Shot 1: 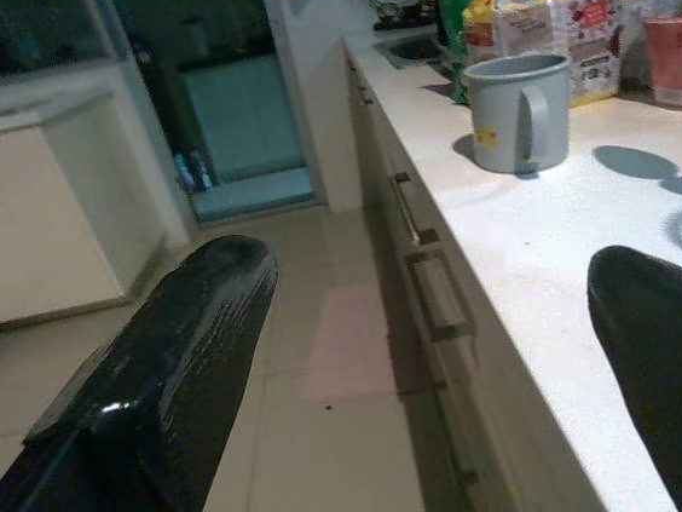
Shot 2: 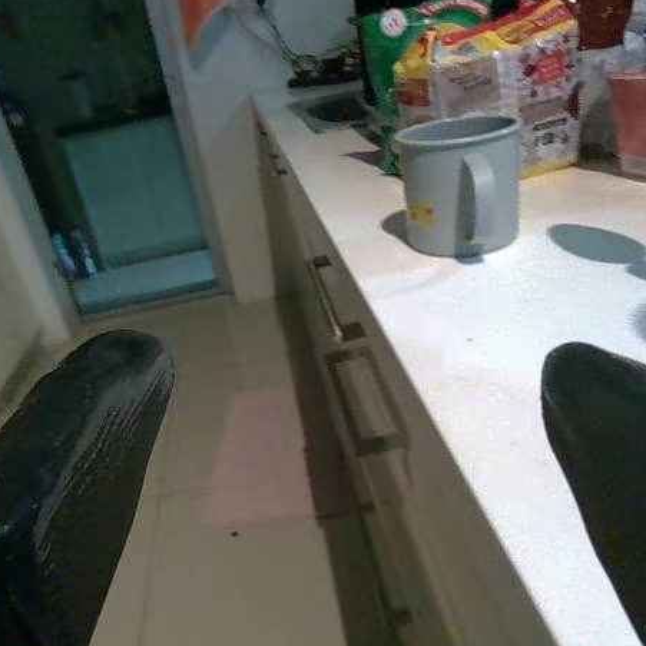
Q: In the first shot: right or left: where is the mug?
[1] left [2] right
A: 2
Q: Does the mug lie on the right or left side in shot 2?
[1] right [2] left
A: 1
